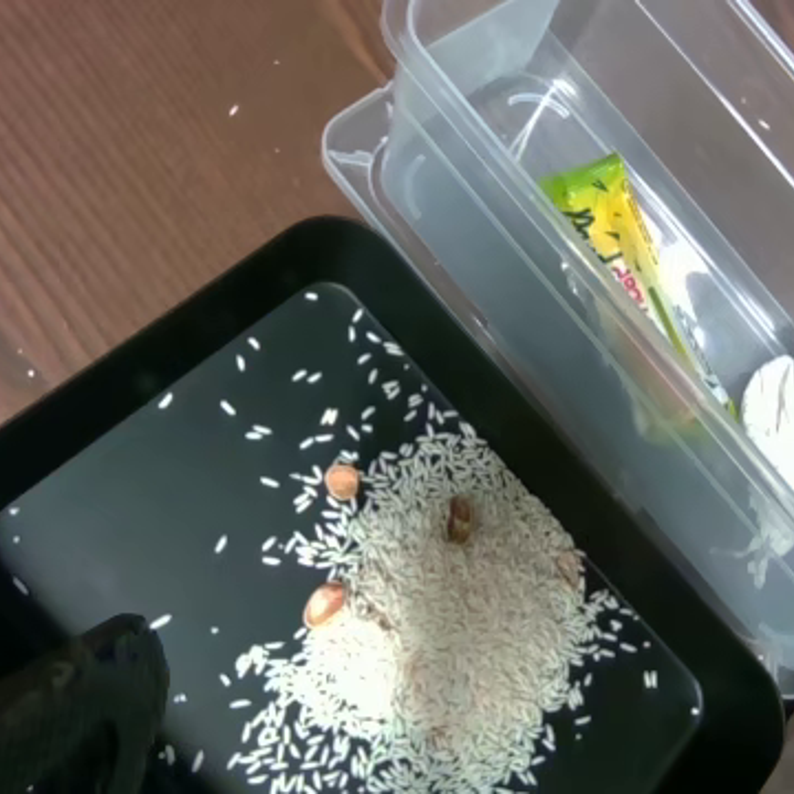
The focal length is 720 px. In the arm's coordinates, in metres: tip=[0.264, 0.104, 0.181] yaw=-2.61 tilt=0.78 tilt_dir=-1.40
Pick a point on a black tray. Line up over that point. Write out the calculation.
Black tray: pixel (54, 532)
Spot straight below the gripper: (320, 615)
Error right in the picture ~ -0.094 m
Error up in the picture ~ 0.029 m
Picture right, in the arm's axes = (cos(yaw), sin(yaw)) = (cos(-2.61), sin(-2.61)) = (-0.862, -0.507)
Picture up, in the arm's axes = (-sin(yaw), cos(yaw)) = (0.507, -0.862)
Move = error right * picture right + error up * picture up = -0.094 * (-0.862, -0.507) + 0.029 * (0.507, -0.862) = (0.096, 0.023) m
Target = tip + move = (0.264, 0.104) + (0.096, 0.023) = (0.360, 0.127) m
Distance to move = sqrt(0.096**2 + 0.023**2) = 0.099 m
Lined up before moving (within 0.02 m)? 0.099 >= 0.02, so no
